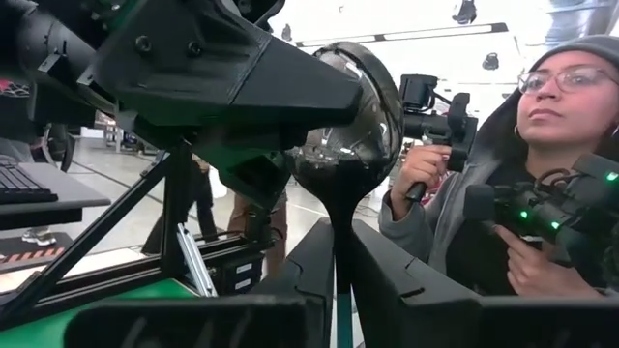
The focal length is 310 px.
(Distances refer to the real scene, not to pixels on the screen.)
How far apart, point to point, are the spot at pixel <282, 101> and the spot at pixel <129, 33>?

5 centimeters.

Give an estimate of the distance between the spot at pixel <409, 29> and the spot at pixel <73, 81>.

458 centimeters.

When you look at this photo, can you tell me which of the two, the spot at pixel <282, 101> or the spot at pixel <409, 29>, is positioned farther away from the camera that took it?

The spot at pixel <409, 29>.

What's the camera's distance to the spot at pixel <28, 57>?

15 centimeters.

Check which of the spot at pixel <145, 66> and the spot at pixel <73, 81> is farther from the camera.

The spot at pixel <73, 81>.

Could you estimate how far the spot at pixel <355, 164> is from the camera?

10 centimeters.

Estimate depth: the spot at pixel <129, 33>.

10 centimeters.

